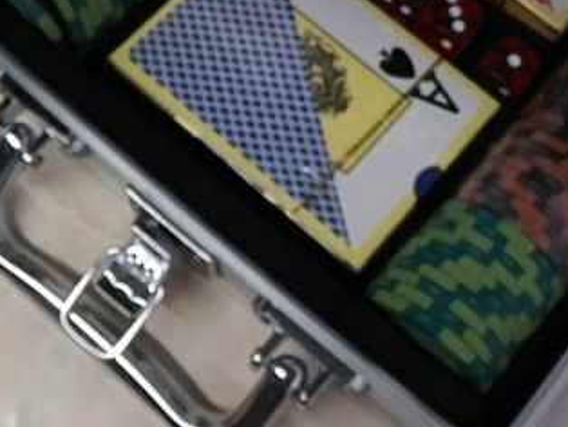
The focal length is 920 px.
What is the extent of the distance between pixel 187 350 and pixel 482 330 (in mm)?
82

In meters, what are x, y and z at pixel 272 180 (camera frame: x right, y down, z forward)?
(-0.003, -0.009, 0.242)

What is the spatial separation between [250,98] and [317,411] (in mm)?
87

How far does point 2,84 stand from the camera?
0.238 meters

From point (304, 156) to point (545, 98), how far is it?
0.067 metres

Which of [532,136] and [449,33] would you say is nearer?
[532,136]

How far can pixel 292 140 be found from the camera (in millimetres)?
246

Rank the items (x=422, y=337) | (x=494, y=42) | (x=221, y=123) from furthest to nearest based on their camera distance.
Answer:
1. (x=494, y=42)
2. (x=221, y=123)
3. (x=422, y=337)

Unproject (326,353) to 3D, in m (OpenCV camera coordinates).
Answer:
(0.010, 0.034, 0.223)

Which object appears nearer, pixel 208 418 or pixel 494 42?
pixel 208 418

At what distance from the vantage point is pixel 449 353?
0.709ft

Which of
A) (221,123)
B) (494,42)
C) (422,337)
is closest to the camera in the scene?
(422,337)

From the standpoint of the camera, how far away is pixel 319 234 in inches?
9.40

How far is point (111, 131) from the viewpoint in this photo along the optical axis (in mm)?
235

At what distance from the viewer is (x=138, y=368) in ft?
0.787

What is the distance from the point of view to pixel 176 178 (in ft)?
0.762

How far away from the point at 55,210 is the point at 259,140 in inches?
2.52

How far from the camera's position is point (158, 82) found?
24.9cm

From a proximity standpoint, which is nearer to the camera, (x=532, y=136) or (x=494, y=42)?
(x=532, y=136)

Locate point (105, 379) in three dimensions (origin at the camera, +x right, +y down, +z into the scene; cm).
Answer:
(-4.9, 4.5, 24.8)

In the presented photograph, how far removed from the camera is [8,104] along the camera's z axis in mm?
239

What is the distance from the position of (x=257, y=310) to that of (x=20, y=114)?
0.083m
